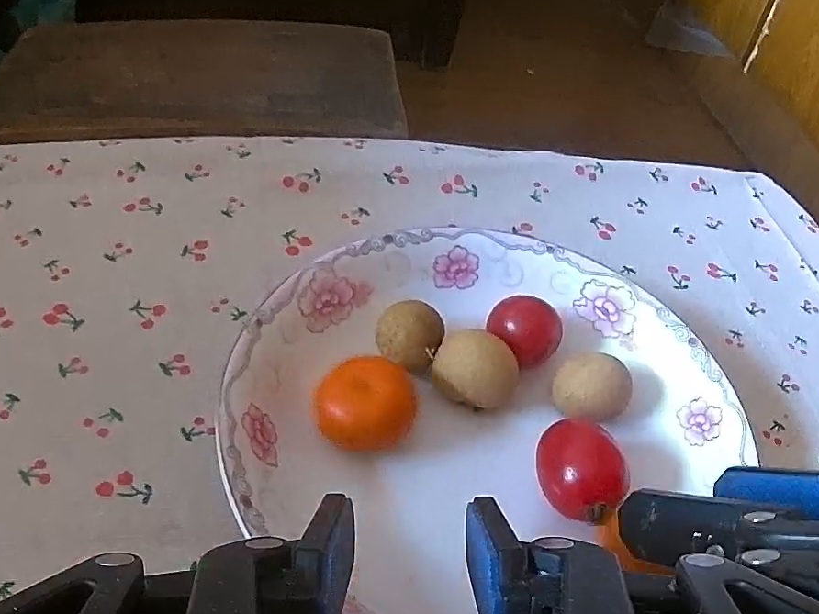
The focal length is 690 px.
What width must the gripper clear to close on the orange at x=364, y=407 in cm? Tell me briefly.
3.4 cm wide.
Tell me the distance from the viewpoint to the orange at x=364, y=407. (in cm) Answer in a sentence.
I'd say 21.8 cm.
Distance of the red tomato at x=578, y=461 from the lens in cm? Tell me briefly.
Maybe 21.0 cm.
